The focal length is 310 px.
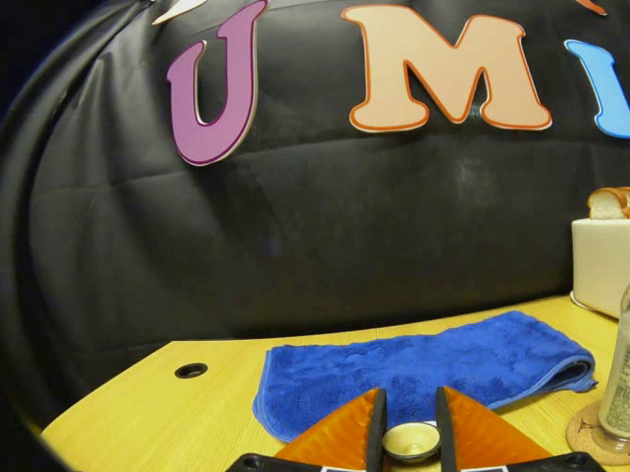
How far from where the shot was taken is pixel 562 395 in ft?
0.494

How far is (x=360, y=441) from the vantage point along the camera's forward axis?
0.087 meters

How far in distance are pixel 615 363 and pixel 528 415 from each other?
0.327 ft

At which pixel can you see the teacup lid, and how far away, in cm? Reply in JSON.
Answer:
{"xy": [412, 441], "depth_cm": 9.2}

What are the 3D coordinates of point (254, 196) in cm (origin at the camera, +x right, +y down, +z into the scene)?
(-9.9, -7.1, 47.0)

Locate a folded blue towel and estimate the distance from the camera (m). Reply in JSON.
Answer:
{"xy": [423, 371], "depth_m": 0.222}

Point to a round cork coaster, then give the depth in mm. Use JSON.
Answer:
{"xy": [587, 432], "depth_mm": 95}

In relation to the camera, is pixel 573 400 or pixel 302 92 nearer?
pixel 573 400

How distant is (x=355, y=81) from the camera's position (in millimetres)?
423

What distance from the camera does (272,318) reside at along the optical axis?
495 millimetres

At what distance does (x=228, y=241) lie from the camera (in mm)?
488

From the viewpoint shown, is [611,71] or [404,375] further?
[611,71]

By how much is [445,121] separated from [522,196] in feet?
0.612

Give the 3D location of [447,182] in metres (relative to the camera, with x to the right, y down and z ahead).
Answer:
(0.194, -0.096, 0.412)

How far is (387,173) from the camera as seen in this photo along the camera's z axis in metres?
0.428

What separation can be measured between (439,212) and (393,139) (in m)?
0.146

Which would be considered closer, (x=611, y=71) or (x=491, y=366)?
(x=491, y=366)

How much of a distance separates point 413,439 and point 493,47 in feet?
2.068

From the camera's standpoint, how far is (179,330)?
0.529m

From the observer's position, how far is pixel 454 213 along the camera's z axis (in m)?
0.415
